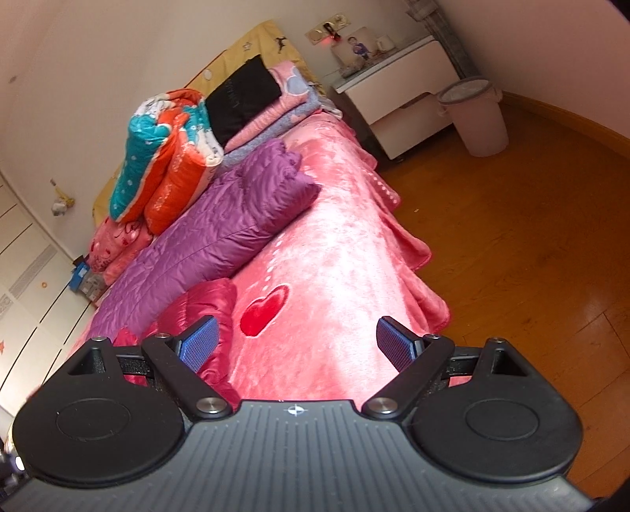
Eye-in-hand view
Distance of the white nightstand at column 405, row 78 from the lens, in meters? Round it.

Approx. 0.99 meters

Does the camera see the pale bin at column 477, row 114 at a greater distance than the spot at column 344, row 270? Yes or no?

Yes

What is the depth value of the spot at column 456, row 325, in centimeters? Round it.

Approx. 58 centimeters

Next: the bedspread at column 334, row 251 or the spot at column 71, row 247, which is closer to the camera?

The bedspread at column 334, row 251

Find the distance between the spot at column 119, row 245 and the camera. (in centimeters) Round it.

Approx. 138 centimeters

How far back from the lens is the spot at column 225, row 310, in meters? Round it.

Approx. 0.27 meters

